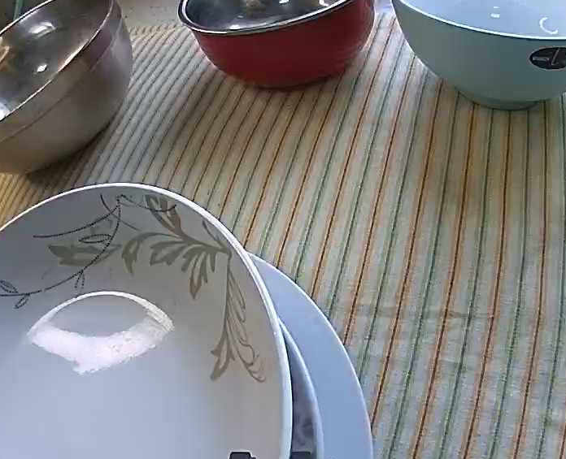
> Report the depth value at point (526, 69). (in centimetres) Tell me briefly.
Around 19.0 cm.
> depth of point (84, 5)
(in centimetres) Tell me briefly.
Point (84, 5) sits about 30.9 cm away.
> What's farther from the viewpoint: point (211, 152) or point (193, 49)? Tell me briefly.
Probably point (193, 49).
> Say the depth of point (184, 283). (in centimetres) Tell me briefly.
It's about 16.7 cm away.
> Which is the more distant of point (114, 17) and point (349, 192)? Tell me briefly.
It would be point (114, 17).
